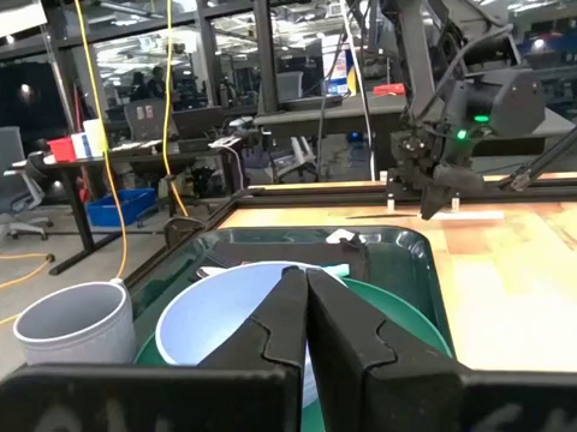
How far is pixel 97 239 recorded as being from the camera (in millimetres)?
2990

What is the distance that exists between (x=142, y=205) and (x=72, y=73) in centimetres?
155.5

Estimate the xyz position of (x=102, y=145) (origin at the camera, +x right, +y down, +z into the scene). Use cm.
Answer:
(-108.4, -41.0, 218.8)

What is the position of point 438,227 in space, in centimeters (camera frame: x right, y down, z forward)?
(22.8, 1.8, 61.7)

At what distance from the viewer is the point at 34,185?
328.9 centimetres

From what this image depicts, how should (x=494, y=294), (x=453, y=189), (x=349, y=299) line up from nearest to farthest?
(x=349, y=299) < (x=494, y=294) < (x=453, y=189)

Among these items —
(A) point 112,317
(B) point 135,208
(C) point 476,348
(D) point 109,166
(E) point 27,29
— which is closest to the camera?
(A) point 112,317

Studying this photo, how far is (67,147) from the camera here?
221.0cm

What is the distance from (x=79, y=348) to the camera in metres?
0.272

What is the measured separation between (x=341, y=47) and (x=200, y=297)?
1125 millimetres

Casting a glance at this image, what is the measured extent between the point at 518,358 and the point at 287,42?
140.22 inches

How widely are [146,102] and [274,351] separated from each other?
3.692m

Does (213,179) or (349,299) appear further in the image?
(213,179)

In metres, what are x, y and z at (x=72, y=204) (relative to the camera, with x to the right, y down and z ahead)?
(-1.578, -0.084, 2.719)

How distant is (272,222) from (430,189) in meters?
0.272

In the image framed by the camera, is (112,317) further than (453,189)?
No

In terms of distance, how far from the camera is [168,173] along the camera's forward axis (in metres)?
2.135

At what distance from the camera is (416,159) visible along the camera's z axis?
1.893 ft

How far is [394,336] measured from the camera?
2.65 inches

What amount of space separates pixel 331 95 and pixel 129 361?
117.0cm

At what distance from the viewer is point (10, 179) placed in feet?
10.887

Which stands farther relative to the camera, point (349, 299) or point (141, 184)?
point (141, 184)

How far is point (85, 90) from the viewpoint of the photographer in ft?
11.981
